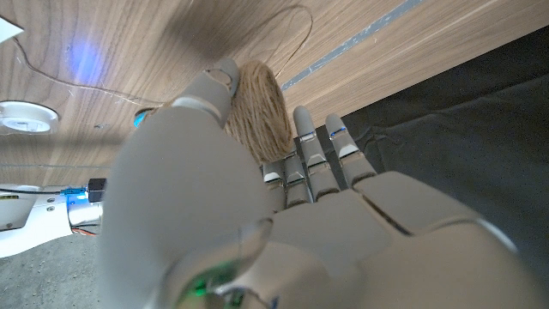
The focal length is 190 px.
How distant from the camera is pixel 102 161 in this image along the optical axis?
0.512 m

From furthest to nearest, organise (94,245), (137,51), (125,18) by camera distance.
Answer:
1. (94,245)
2. (137,51)
3. (125,18)

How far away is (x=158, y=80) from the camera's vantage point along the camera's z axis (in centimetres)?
27.3

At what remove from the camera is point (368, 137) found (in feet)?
1.618

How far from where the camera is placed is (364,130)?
19.77 inches

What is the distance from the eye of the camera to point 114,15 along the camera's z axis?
0.183 meters

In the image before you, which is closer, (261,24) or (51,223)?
(261,24)

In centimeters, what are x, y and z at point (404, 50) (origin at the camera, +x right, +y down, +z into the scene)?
(22.5, -16.9, 32.0)

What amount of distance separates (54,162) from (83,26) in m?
0.453

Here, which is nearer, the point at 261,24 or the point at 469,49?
the point at 261,24

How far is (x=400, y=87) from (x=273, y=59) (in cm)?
34.2

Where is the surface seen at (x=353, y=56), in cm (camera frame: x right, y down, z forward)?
(13.5, -15.4, 30.9)

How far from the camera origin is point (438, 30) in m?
0.290

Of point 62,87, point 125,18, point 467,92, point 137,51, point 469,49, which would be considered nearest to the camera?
point 125,18

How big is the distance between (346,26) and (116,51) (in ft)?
0.928

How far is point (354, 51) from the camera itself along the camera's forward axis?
0.976ft

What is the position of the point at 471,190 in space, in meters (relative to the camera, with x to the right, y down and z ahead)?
(0.387, 0.056, 0.367)

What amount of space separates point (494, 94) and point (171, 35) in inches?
22.27

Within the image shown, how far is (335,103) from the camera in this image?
0.457m

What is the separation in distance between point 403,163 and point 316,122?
23.1 cm

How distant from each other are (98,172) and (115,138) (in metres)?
0.271

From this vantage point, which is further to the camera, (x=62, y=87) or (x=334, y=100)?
(x=334, y=100)

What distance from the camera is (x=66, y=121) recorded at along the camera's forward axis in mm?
319
